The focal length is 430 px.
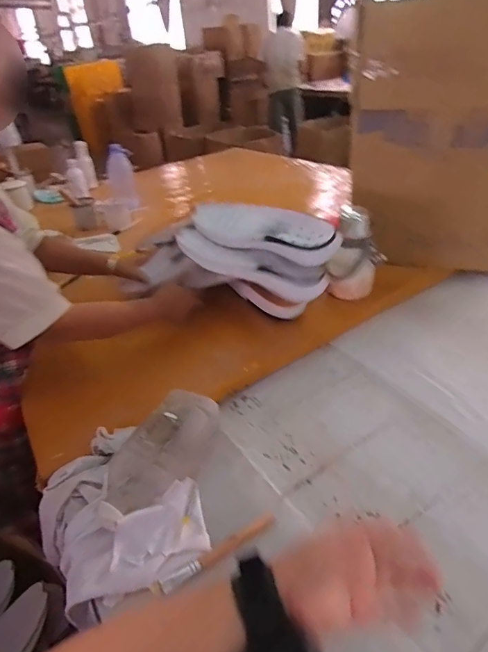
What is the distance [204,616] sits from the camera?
1.258 feet

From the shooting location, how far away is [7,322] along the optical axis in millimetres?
690

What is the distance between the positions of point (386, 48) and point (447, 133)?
196mm

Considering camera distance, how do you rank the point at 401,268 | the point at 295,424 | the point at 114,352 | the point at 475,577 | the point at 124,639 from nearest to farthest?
the point at 124,639 < the point at 475,577 < the point at 295,424 < the point at 114,352 < the point at 401,268

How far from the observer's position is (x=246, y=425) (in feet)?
2.368

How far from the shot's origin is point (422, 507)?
0.574 m

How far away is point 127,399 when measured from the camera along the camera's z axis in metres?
0.771

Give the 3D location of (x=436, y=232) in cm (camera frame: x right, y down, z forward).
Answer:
(41.8, -20.3, 93.3)

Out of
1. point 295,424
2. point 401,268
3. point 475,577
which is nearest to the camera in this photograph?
point 475,577

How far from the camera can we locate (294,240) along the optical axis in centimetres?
79.4

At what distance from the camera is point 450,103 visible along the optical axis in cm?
81.0

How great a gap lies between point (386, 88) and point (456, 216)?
0.298m

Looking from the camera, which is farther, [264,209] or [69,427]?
[264,209]

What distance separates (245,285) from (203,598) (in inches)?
23.78

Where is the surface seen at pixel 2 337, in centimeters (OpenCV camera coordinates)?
(-39.8, 1.9, 70.2)

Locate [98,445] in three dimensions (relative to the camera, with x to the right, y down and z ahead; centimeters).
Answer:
(-22.5, 18.6, 66.5)

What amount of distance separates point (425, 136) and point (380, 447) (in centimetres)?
60.7

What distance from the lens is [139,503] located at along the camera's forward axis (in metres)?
0.569

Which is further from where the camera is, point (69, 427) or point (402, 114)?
point (402, 114)

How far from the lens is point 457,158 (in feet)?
2.799

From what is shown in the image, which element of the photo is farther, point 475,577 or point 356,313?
point 356,313

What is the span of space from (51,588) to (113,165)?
144.1 cm

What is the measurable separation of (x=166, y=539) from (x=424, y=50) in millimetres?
905
